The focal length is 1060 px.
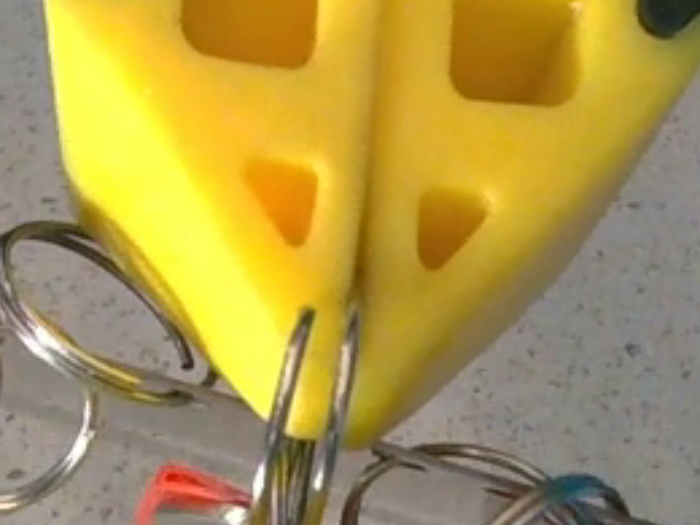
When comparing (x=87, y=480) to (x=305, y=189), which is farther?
(x=87, y=480)

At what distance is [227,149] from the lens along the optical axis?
0.074 meters

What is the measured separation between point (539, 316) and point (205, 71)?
1.086 feet

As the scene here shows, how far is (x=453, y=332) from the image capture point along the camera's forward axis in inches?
3.04

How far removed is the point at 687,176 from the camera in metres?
0.443

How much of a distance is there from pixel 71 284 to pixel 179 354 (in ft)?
0.158

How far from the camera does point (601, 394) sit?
0.384 meters

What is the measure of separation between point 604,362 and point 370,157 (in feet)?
1.083

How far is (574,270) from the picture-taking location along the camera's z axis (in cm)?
40.7

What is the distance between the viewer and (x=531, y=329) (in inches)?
15.37

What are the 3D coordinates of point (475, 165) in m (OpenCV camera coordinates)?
(0.009, -0.007, 0.077)

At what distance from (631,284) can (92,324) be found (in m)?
0.202

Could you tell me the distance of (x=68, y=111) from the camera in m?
0.082

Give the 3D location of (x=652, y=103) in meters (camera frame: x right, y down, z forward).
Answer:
(0.023, -0.012, 0.081)

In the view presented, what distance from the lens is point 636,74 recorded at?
0.080m

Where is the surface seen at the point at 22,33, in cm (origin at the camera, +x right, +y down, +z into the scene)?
(-12.9, -9.1, 40.4)

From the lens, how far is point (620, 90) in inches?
3.15

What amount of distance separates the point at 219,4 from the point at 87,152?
16mm
